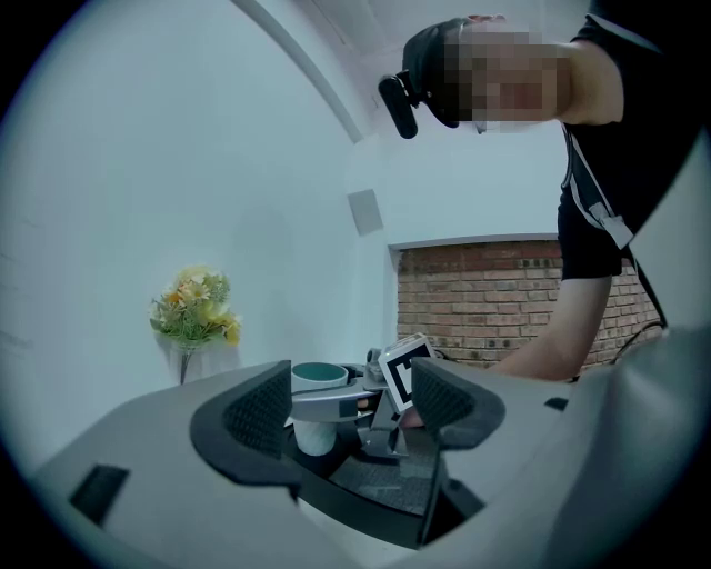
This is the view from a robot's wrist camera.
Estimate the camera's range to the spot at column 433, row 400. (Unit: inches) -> 2.6 in
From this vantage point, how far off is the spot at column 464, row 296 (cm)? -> 79.3 cm
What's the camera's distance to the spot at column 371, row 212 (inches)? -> 32.9 in
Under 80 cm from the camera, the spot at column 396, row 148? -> No
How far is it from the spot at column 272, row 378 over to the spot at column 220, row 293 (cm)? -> 28.0 cm
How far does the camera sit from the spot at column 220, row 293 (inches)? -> 10.1 in
